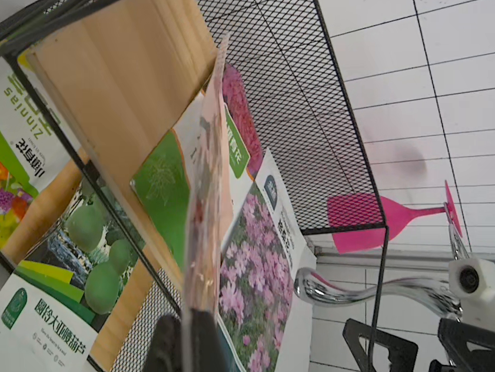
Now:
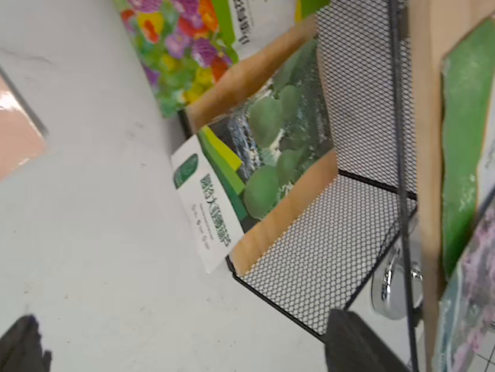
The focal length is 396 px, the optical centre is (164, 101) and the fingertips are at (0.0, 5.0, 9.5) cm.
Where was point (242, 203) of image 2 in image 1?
[86, 307]
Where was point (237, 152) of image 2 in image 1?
[65, 266]
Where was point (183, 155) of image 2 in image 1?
[8, 295]
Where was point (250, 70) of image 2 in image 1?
[56, 192]
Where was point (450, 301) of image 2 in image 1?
[216, 333]
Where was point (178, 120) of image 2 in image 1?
out of view
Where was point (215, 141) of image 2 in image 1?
[39, 267]
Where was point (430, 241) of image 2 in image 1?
[182, 300]
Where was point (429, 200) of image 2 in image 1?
[170, 272]
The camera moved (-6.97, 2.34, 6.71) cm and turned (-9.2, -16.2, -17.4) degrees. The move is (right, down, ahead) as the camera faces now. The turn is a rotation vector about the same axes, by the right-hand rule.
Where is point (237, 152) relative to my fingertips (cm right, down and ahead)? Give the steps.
In image 1: (65, 266)
Lens distortion: small
Without the rotation = (65, 266) rotated by (9.2, 16.2, 17.4) degrees = (148, 174)
Parallax in x = 148 - 237 = -89 px
Pixels from centre = 148 - 164 = -16 px
Depth = (focal length · move right - pixels from centre · move ahead) / parallax = (396 · (-6.97) - (-16) · 6.71) / (-89) = (-2760.12 - (-107.36)) / (-89) = -2652.76 / (-89) = 29.8 cm
Right of the camera ≈ 5.5 cm
Down from the camera ≈ 3.6 cm
Offset = (right, down, depth) - fingertips = (5.5, 3.6, 29.8) - (0.0, 5.0, 9.5) = (5.5, -1.4, 20.3) cm
If I closed now, would that point be between the fingertips? no
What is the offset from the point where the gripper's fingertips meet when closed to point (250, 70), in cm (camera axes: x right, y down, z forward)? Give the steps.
In image 1: (56, 192)
Lens distortion: small
Without the rotation = (56, 192) rotated by (9.2, 16.2, 17.4) degrees = (159, 107)
Parallax in x = 159 - 250 = -91 px
Pixels from centre = 159 - 164 = -5 px
Depth = (focal length · move right - pixels from centre · move ahead) / parallax = (396 · (-6.97) - (-5) · 6.71) / (-91) = (-2760.12 - (-33.55)) / (-91) = -2726.57 / (-91) = 30.0 cm
Right of the camera = (x - centre x) · depth / focal length = (250 - 164) · 30.0 / 396 = 6.5 cm
Down from the camera = (y - centre y) · depth / focal length = (70 - 101) · 30.0 / 396 = -2.3 cm
Offset = (right, down, depth) - fingertips = (6.5, -2.3, 30.0) - (0.0, 5.0, 9.5) = (6.5, -7.3, 20.5) cm
If I closed now, would that point be between the fingertips? no
